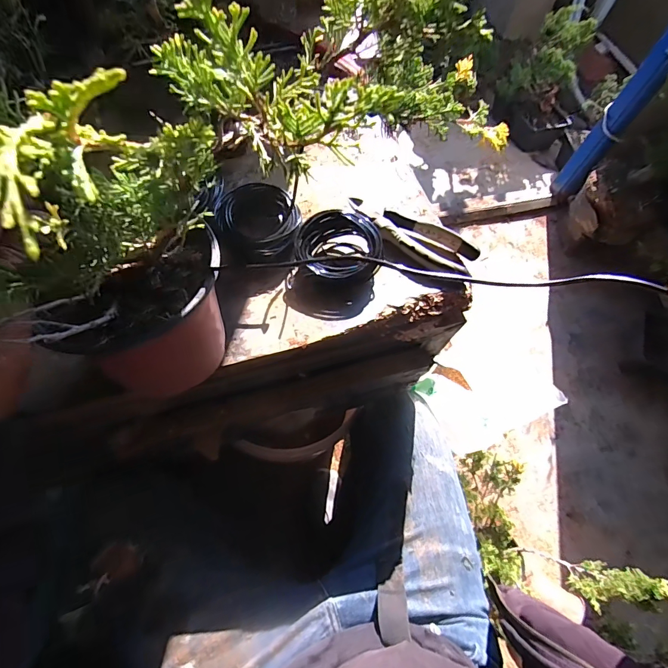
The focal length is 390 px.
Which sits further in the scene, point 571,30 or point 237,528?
point 571,30

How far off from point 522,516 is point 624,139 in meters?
1.06

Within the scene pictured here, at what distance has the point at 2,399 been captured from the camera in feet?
0.74

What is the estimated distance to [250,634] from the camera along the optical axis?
418 mm

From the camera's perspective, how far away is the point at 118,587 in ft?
1.35

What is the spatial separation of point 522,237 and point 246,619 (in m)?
1.28

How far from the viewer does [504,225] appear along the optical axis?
1.30 meters

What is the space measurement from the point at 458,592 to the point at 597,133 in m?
1.35

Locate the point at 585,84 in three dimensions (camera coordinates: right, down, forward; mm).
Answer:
(1180, -1172, 1840)

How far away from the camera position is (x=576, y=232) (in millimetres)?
1190

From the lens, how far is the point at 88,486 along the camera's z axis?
42.6 cm

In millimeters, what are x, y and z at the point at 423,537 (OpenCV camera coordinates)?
(112, 255, 493)

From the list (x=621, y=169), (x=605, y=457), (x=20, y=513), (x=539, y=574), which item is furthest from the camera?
(x=621, y=169)

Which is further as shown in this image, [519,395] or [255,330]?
[519,395]

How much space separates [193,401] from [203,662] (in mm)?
266

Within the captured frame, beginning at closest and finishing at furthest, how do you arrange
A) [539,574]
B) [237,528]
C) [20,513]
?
[20,513] → [237,528] → [539,574]

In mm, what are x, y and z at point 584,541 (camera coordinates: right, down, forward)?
(571, 474, 894)

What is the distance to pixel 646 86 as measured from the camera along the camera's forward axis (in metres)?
1.01

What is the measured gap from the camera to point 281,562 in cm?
56.3

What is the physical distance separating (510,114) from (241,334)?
165.5 centimetres

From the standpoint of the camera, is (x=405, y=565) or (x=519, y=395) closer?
(x=405, y=565)

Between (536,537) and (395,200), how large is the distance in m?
0.85

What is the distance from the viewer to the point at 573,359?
1.11m
